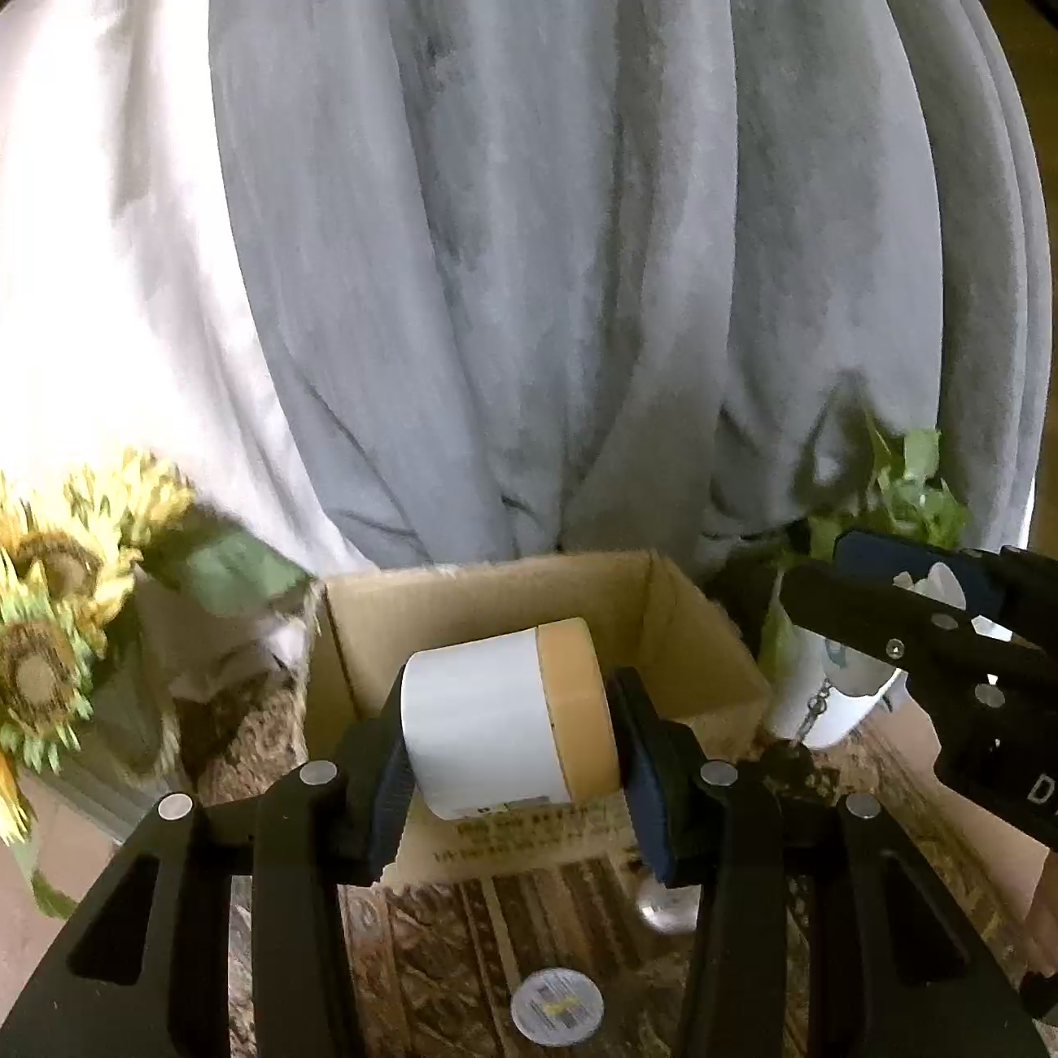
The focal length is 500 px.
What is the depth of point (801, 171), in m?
0.238
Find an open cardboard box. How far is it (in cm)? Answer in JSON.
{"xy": [675, 627], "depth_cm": 32.4}
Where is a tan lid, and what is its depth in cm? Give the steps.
Position in the image: (579, 712)
Edge pixels: (549, 715), (607, 703)
Size in pixels = √((607 − 549)² + (715 − 703)²) = 59 px
Actual size ≈ 1.0 cm
Depth = focal length × actual size ÷ size in pixels = 500 × 1.0 ÷ 59 = 8.5 cm
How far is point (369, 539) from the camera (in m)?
0.427
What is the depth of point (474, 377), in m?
0.300
